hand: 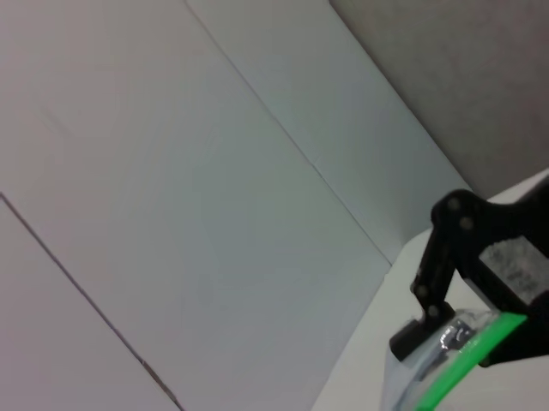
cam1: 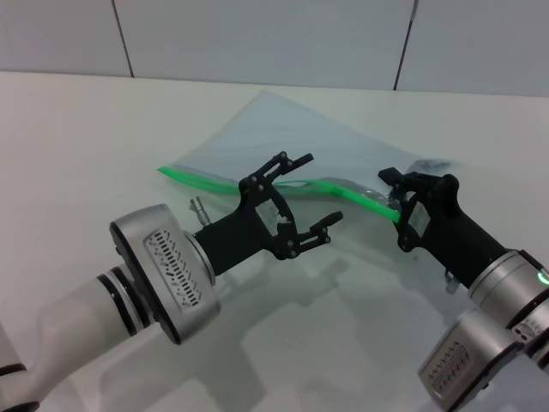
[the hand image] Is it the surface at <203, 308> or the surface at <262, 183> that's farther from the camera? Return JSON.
{"answer": "surface at <262, 183>"}
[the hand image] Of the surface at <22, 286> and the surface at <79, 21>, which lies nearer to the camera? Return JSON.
{"answer": "surface at <22, 286>"}
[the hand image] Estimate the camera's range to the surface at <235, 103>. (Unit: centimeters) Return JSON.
{"answer_cm": 72.8}
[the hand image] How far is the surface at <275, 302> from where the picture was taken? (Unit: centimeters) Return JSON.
{"answer_cm": 62.9}
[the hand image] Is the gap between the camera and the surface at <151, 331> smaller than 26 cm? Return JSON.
{"answer": false}
